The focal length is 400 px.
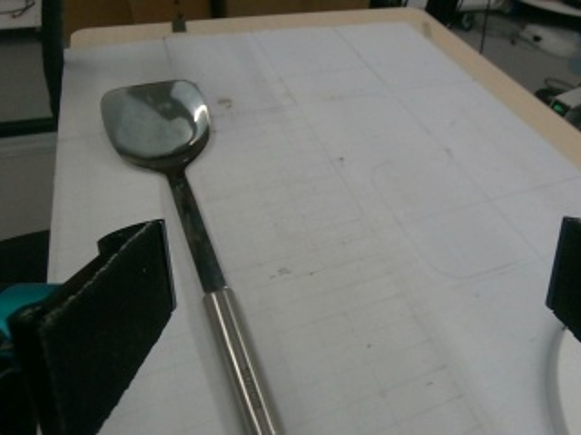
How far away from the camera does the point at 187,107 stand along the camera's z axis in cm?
40.2

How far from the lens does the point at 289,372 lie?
0.830 feet

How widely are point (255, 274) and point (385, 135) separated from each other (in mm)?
226

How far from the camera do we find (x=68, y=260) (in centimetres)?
30.6

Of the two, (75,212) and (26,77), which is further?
(26,77)

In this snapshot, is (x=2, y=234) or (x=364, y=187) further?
(x=2, y=234)

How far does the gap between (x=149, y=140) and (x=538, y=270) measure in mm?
360

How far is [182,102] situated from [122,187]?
0.107m

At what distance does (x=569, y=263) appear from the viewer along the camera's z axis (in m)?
0.082

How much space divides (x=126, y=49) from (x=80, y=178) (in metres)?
0.248

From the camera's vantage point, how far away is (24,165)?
1288 mm

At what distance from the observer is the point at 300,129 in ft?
1.403

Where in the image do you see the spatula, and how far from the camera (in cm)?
[196, 236], 31.7 cm

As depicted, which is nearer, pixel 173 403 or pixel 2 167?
pixel 173 403

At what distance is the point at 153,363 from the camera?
10.06 inches

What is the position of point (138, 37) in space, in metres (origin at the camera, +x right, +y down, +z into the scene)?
(-0.213, -0.256, 0.571)

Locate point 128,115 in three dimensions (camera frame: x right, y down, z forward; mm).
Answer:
(-153, -97, 383)

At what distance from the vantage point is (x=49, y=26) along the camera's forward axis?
0.398 meters
